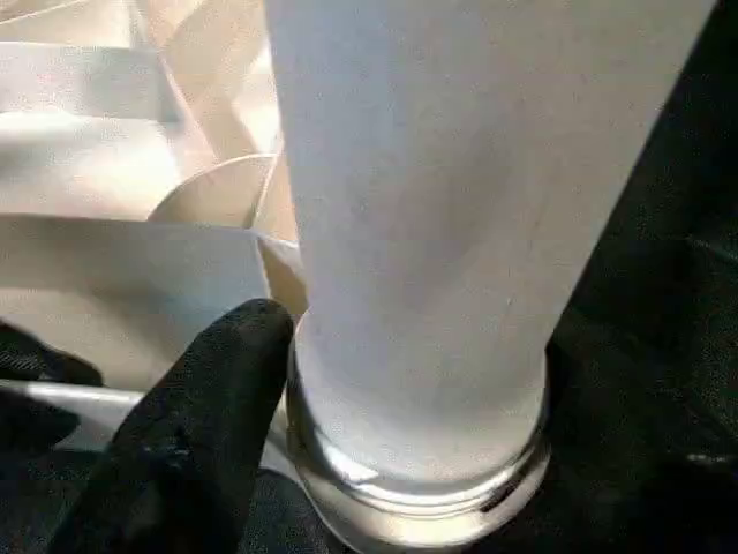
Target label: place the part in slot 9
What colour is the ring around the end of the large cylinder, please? The ring is a shiny silver colour.
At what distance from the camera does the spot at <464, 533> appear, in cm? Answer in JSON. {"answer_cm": 8.5}
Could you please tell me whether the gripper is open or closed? I'm afraid this view doesn't show clearly whether the gripper is open or closed.
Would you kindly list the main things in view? Pale cylinder, shiny ring, ribbed pale panel, black fingertips
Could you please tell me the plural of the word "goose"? Geese
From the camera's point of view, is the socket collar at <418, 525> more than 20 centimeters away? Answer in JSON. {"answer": false}
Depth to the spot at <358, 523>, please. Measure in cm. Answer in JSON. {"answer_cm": 8.7}
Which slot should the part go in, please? The part should go in slot 9.
